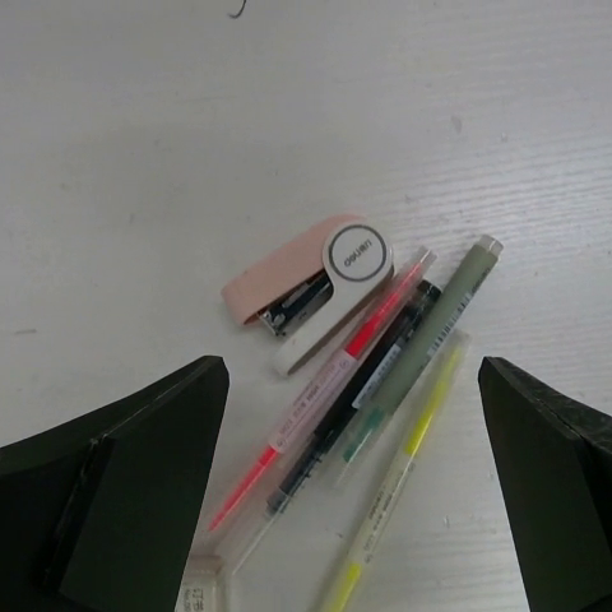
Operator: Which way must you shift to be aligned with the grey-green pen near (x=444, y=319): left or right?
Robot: To reach the grey-green pen near (x=444, y=319), the hand has to go right.
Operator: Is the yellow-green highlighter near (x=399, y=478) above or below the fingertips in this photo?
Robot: The yellow-green highlighter near (x=399, y=478) appears below the fingertips in the photo.
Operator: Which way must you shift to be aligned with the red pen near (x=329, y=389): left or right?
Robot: To reach the red pen near (x=329, y=389), the hand has to go left.
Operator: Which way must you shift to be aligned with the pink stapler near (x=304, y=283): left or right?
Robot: To reach the pink stapler near (x=304, y=283), the hand has to go left.
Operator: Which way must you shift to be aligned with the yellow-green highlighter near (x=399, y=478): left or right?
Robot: To reach the yellow-green highlighter near (x=399, y=478), the hand has to go right.
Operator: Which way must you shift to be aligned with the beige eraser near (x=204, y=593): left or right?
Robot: To reach the beige eraser near (x=204, y=593), the hand has to go left.
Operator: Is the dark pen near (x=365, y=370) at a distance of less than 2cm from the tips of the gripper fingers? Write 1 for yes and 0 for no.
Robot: 0
